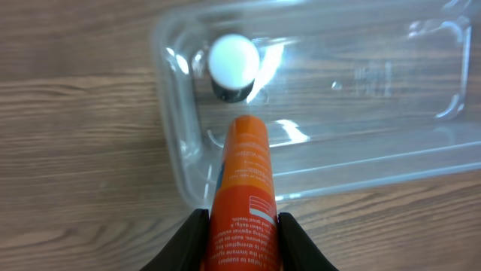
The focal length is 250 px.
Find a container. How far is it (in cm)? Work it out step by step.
Location: (356, 98)
Endpoints: (161, 109), (466, 84)
Size in pixels = √((466 - 161)² + (109 - 84)²) = 306 px
Actual size ≈ 33.7 cm
Distance from the camera = focal length · actual size / size in pixels = 250 · 33.7 / 306 = 27.5 cm
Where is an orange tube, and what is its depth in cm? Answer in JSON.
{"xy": [243, 248], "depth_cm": 7.1}
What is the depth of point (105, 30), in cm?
22.8
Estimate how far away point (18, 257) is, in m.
0.270
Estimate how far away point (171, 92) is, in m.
0.246
